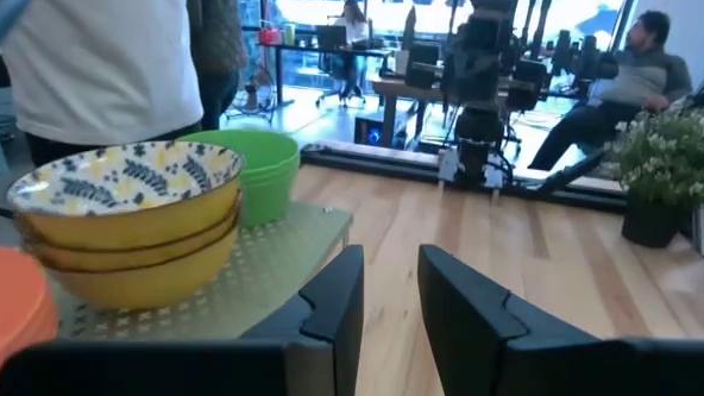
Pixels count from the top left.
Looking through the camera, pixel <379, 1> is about 150.1 inches away.
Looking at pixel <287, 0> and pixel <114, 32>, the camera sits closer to pixel <114, 32>.
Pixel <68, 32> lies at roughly 27.0 inches from the camera.
